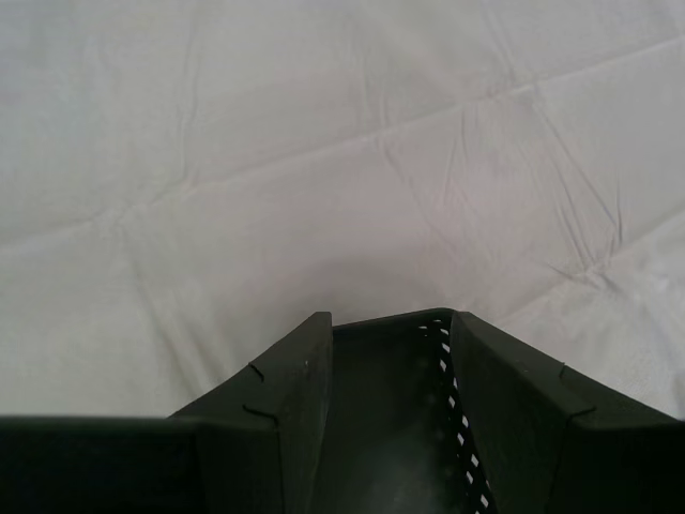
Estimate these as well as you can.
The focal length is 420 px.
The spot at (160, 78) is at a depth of 292 millimetres.
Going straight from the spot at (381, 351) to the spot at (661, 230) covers 281 millimetres.
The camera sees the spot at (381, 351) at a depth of 274 millimetres.
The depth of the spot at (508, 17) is 391 millimetres.
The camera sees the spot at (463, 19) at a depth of 377 millimetres.
